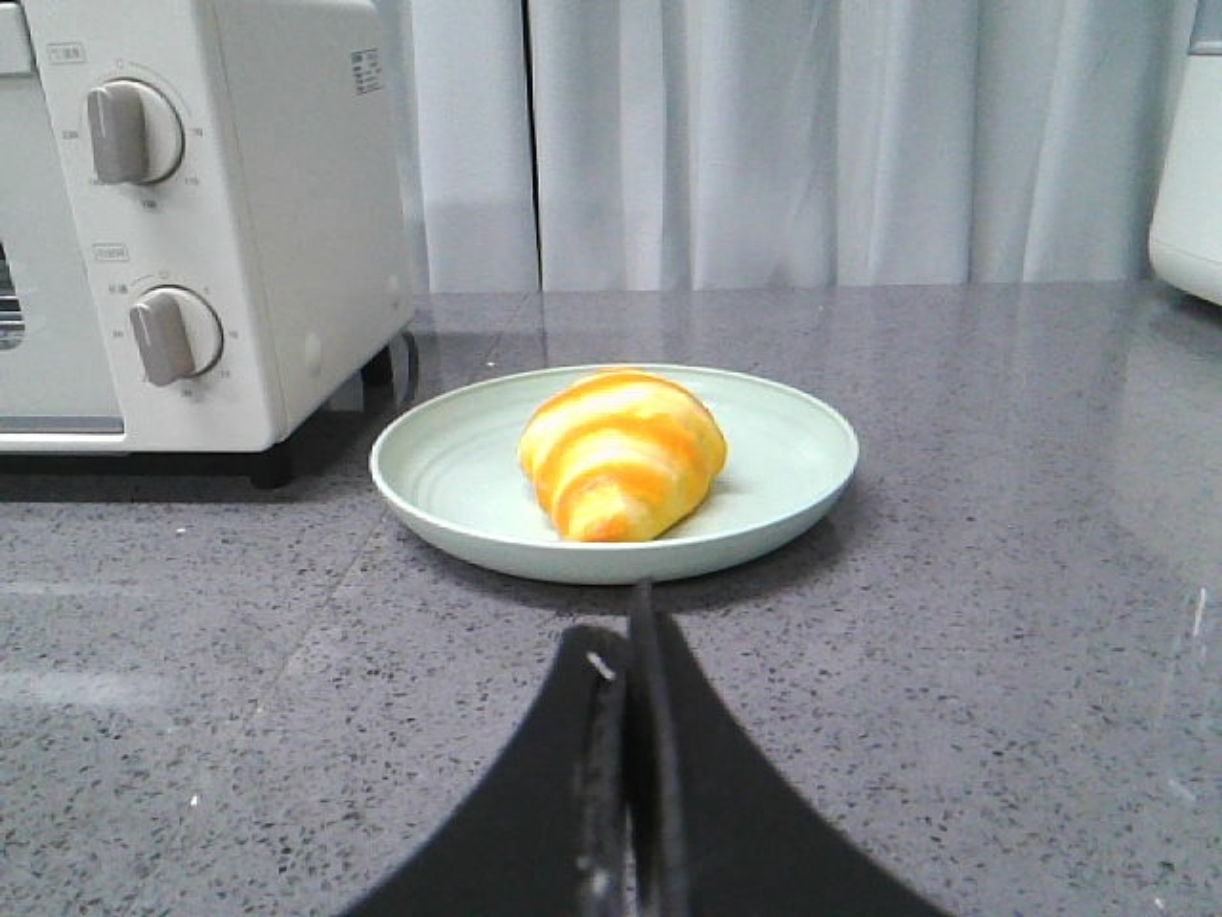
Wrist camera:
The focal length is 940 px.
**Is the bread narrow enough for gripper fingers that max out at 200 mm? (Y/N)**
Y

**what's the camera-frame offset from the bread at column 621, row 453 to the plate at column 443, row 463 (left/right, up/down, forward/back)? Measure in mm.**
Left: 78 mm, then down: 6 mm, then forward: 76 mm

